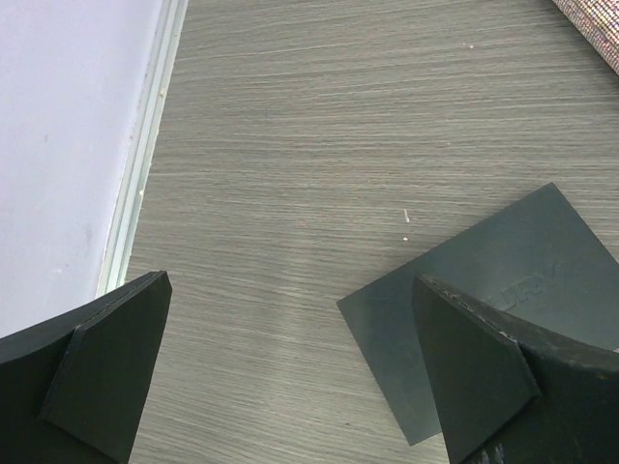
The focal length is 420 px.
Input: How far must you still advance to be level with the flat black box at x=506, y=300?
Output: 5.0 centimeters
Input: How far must I translate sideways so my jaws align with the flat black box at x=506, y=300?
Output: 13.1 centimeters to the right
